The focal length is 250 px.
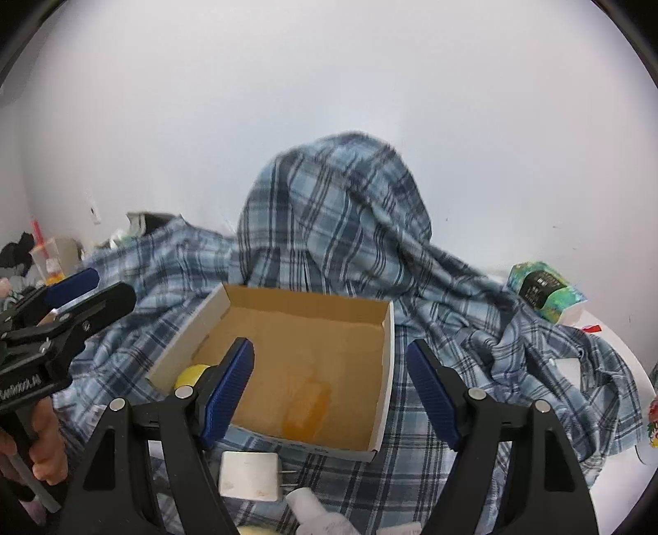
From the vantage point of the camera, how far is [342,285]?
33.4 centimetres

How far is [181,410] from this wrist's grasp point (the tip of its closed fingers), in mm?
84

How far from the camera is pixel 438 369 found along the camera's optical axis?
8.4 centimetres

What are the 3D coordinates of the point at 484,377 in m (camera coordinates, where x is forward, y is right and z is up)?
(0.221, 0.170, -0.111)

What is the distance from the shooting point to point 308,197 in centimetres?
29.2

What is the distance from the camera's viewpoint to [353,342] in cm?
30.2

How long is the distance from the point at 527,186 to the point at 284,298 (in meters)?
0.457

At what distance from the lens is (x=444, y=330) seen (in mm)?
280

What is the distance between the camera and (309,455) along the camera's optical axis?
0.185 m

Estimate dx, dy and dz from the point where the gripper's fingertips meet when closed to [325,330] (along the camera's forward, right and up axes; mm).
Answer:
(192, -4, -35)

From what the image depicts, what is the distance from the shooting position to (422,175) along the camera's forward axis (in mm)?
382

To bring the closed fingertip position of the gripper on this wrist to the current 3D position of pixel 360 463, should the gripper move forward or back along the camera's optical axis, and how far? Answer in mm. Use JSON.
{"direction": "forward", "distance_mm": 47}

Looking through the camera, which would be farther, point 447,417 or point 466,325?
point 466,325

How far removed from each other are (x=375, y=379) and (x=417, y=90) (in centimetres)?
41.9

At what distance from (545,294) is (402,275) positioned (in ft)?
0.775

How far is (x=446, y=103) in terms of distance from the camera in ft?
0.995

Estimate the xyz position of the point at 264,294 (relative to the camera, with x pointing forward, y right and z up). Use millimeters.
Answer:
(338, -86, -27)

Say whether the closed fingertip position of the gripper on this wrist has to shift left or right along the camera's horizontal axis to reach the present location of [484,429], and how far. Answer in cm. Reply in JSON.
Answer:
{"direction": "right", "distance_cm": 4.2}

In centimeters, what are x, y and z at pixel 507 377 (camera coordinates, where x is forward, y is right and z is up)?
(21.6, 20.3, -11.5)

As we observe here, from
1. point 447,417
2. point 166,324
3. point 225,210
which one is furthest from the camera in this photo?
point 225,210

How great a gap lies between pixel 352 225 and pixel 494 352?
21.5 centimetres

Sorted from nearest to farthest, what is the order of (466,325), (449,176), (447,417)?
(447,417), (466,325), (449,176)

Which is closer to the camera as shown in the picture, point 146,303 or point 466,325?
point 466,325

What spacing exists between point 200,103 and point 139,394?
0.527m

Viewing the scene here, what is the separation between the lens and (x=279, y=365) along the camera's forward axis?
10.90 inches

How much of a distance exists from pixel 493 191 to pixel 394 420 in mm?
393
